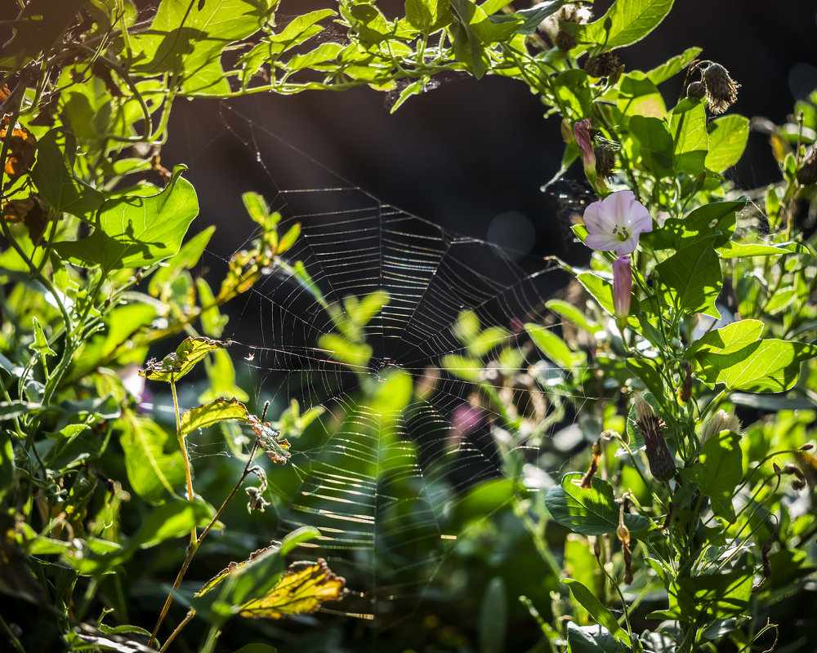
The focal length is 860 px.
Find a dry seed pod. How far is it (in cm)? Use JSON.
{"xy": [720, 88], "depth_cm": 47.8}
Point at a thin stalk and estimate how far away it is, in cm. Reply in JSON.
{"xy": [197, 544], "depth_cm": 45.7}
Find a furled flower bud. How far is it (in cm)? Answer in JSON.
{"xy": [654, 440], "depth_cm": 45.3}
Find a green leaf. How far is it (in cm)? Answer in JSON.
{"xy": [137, 229], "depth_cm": 46.5}
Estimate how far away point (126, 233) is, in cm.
46.3
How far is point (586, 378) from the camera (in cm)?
63.4
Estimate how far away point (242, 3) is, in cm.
47.7
